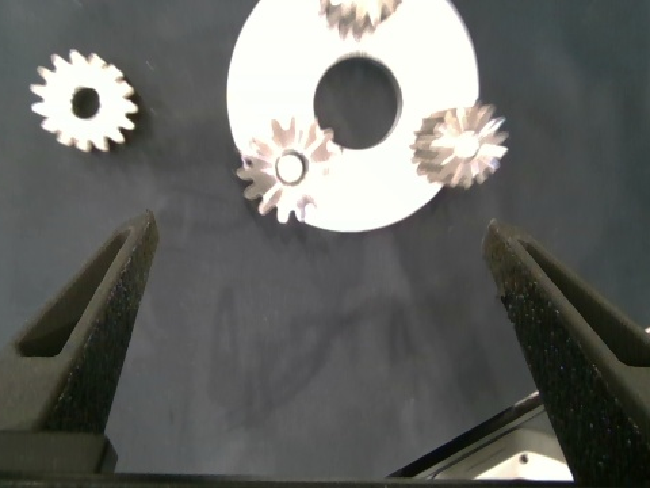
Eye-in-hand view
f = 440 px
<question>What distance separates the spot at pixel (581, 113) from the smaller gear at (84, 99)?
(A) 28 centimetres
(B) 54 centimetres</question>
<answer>A</answer>
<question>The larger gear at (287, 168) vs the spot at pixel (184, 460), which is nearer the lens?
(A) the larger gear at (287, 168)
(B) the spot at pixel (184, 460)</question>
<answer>A</answer>
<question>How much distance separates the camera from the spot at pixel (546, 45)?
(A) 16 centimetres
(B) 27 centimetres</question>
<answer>B</answer>
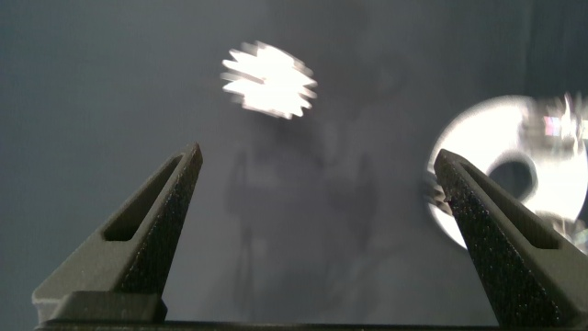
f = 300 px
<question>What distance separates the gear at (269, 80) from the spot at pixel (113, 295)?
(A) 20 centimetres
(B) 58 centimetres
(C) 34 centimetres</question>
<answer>A</answer>
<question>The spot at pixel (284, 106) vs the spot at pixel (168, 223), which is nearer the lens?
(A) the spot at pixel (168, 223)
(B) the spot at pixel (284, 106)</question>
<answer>A</answer>
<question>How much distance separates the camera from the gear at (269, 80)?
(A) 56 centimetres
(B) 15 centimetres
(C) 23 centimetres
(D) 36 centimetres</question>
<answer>C</answer>
